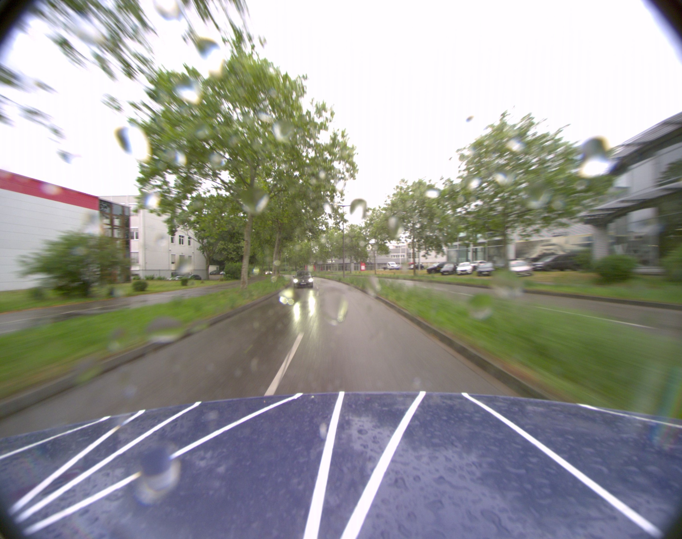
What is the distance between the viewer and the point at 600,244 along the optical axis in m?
26.2

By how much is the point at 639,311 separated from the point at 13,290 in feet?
118

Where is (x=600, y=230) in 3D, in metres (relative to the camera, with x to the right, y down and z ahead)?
(28.14, -4.59, 26.16)

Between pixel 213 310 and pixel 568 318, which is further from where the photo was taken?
pixel 213 310

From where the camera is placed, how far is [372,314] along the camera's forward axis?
876cm

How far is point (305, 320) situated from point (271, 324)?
1.08m

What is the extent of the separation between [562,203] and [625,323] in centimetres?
867

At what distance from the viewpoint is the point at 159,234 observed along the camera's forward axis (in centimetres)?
4228

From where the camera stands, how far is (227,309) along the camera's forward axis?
979cm

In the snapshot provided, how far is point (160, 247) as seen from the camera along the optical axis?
42.3 m

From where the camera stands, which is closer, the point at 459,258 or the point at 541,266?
the point at 541,266

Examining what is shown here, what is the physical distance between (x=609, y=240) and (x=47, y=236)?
49751 millimetres

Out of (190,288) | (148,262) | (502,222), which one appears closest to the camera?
(502,222)

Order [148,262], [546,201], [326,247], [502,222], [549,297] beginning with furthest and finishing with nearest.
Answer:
[326,247]
[148,262]
[502,222]
[546,201]
[549,297]

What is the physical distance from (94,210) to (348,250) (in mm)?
47611

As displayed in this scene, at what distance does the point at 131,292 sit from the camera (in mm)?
17294

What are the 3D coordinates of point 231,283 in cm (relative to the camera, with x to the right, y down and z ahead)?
(-1406, 139, 3046)

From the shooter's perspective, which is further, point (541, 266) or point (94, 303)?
point (541, 266)

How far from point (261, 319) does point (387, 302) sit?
208 inches

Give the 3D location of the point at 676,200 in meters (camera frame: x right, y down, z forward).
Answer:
(20.80, -4.43, 14.90)

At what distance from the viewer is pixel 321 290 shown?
18992mm

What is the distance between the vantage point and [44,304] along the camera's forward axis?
10.9 metres

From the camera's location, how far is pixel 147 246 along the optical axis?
3982 cm
